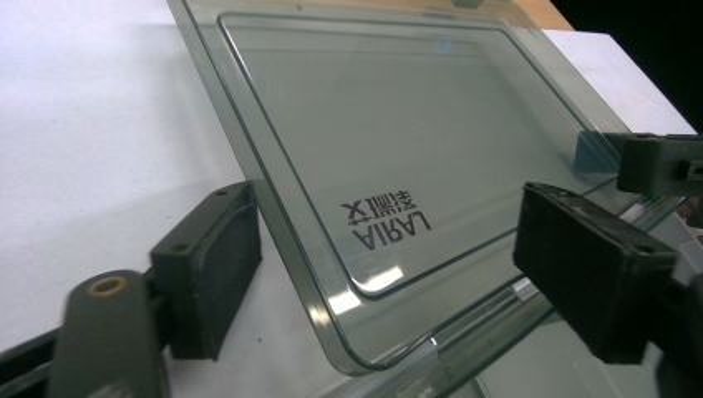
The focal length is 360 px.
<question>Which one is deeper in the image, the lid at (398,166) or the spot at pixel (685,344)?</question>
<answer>My answer is the lid at (398,166).</answer>
